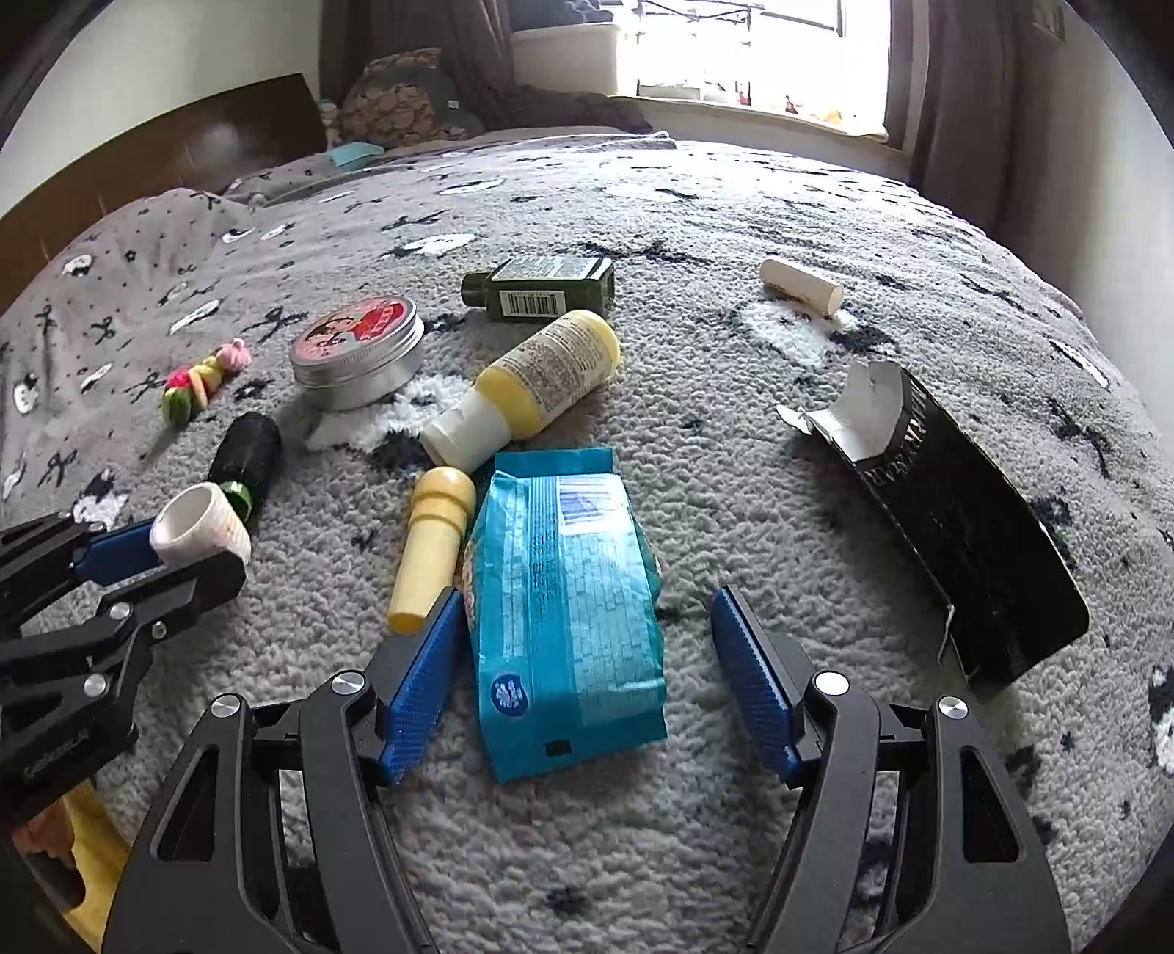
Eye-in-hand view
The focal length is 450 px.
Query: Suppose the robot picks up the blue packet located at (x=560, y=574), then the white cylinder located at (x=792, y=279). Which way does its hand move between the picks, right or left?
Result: Right
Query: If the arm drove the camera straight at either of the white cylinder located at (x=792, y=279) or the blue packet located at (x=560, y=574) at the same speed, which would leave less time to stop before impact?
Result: The blue packet
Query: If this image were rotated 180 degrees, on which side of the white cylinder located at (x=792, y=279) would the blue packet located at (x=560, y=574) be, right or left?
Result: Right
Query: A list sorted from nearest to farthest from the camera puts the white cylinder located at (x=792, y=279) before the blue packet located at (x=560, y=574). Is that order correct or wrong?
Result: Wrong
